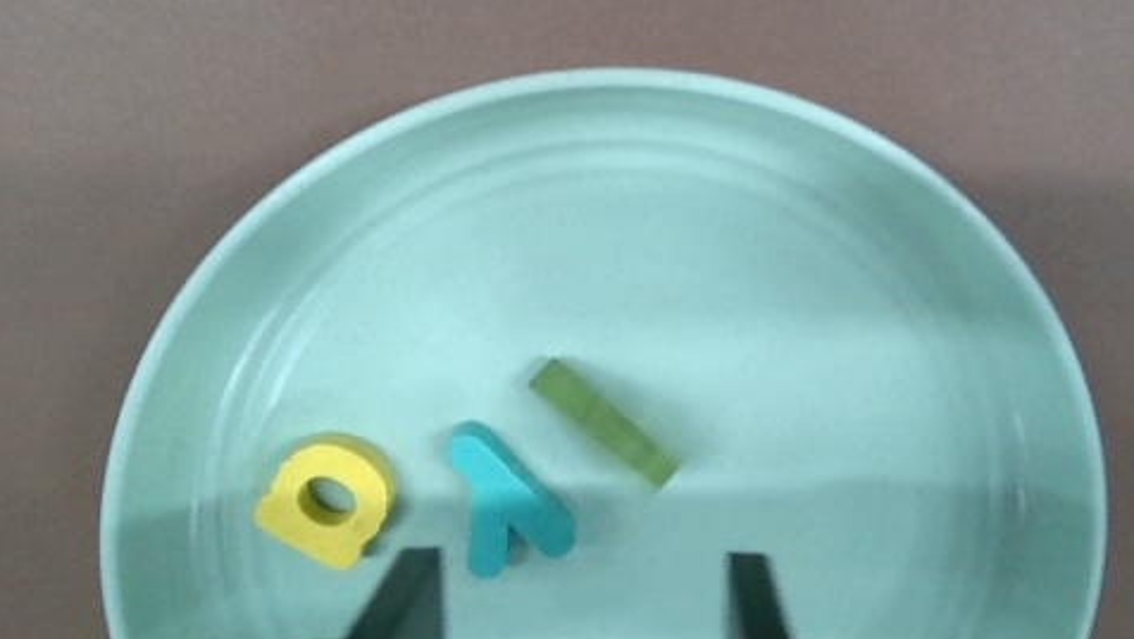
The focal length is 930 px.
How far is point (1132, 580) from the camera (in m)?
0.220
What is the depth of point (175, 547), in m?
0.183
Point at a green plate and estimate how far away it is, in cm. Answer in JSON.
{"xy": [811, 318], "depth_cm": 19.5}
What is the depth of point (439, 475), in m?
0.198
